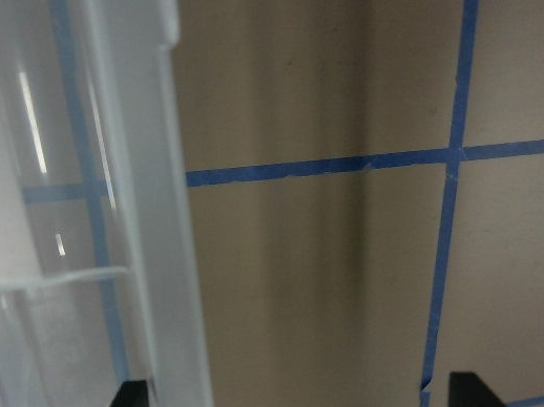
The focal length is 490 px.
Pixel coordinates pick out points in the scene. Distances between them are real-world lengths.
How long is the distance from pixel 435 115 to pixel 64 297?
26.8cm

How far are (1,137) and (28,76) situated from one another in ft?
0.127

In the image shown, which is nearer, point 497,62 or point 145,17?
point 145,17

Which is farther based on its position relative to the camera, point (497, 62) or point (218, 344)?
point (218, 344)

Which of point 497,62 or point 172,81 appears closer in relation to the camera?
point 172,81

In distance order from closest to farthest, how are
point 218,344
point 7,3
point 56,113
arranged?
point 7,3, point 56,113, point 218,344

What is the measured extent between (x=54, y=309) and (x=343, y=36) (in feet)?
0.824

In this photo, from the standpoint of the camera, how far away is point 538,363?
42.3 cm

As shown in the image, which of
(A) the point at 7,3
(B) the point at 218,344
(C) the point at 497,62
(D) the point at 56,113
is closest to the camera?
(A) the point at 7,3

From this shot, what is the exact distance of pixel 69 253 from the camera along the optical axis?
304 mm

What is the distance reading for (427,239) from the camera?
35.4cm

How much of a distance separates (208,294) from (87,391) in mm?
113

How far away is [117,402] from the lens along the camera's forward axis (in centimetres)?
12.7

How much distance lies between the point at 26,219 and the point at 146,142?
87 mm

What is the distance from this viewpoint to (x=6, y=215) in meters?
0.287

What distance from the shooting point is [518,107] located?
0.331 metres

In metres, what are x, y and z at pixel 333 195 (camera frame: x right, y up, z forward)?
(0.041, 0.005, 0.327)

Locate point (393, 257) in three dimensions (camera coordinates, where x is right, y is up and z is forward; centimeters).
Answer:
(8.7, -3.9, 35.4)

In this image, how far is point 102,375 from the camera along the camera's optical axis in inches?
13.37

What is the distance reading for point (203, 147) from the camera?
0.298m

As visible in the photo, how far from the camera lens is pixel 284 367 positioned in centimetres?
37.0

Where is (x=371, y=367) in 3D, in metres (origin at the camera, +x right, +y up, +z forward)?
(0.078, -0.130, 0.387)

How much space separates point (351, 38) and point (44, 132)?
18.6cm
